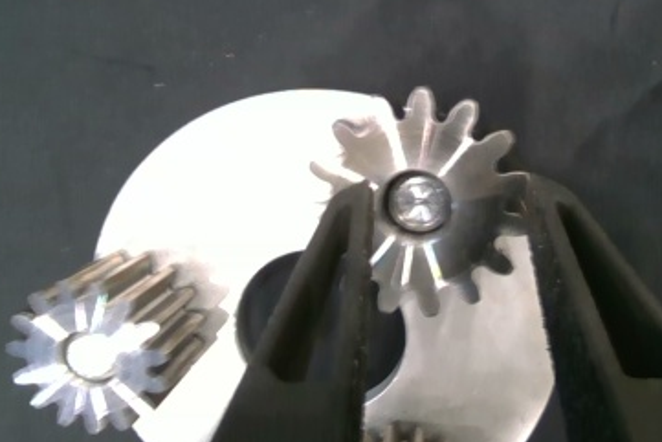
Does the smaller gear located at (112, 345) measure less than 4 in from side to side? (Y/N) Y
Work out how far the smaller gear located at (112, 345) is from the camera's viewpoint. I'd say 14.4 cm.
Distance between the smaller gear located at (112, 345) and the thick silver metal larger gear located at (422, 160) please roughly 8.9 cm
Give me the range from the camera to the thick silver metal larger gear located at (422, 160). Maybe 12.1 cm.
